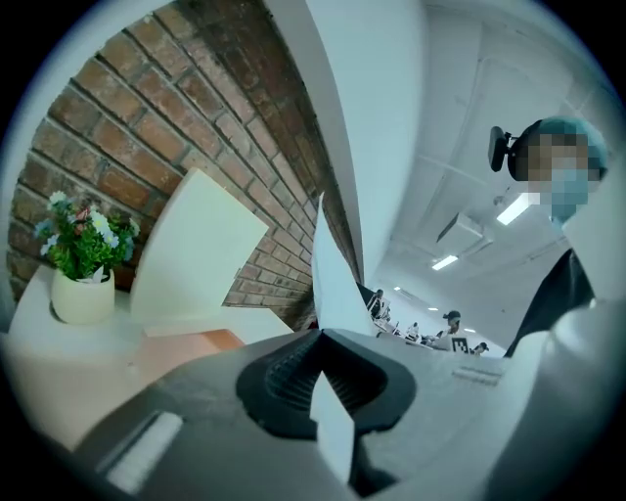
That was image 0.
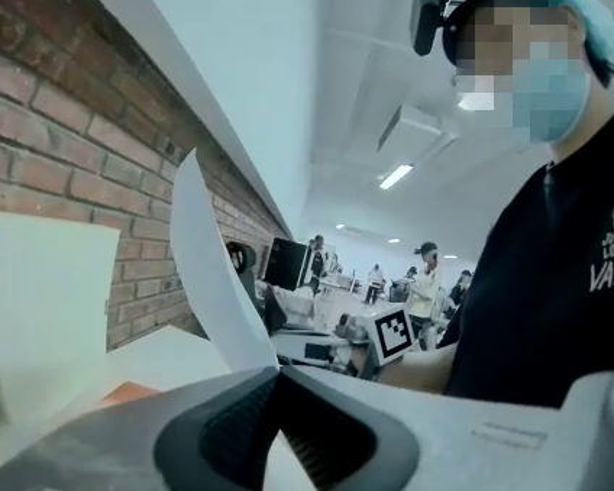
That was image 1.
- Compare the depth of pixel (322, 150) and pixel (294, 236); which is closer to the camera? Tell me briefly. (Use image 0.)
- Pixel (322, 150) is nearer the lens.
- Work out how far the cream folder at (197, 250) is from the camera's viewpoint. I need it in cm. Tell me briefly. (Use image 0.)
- The camera is 25.7 cm from the cream folder at (197, 250).
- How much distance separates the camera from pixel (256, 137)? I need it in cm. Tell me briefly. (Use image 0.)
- Its depth is about 30.9 cm.
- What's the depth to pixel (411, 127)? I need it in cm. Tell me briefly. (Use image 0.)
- 84.2 cm or so.
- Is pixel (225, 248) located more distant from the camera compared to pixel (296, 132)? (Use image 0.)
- no
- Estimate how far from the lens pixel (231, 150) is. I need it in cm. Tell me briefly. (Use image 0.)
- 28.0 cm, roughly.
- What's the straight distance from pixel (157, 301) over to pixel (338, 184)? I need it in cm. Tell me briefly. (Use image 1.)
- ~433.2 cm
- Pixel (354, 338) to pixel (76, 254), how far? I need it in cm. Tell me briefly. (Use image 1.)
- Somewhere around 44.3 cm.
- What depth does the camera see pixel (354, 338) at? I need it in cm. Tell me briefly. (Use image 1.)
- Pixel (354, 338) sits about 28.0 cm away.
